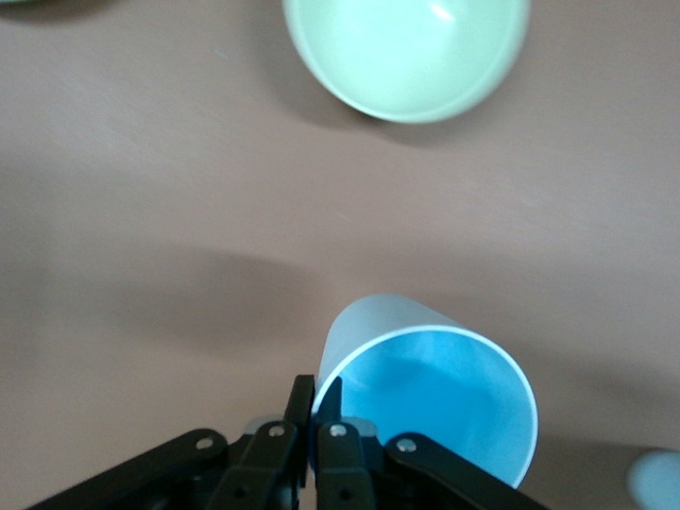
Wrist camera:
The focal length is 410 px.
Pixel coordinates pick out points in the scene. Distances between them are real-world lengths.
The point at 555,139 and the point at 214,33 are 0.257m apart.
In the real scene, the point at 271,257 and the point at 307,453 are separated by 0.188m, point to point.
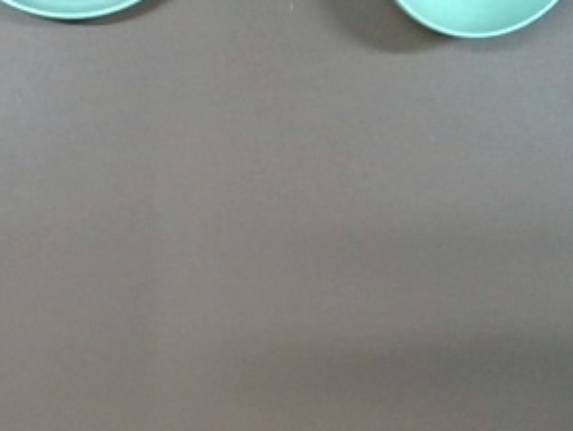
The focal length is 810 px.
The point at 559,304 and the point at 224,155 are 0.271m apart.
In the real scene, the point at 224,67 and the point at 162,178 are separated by 0.089m, point to point.
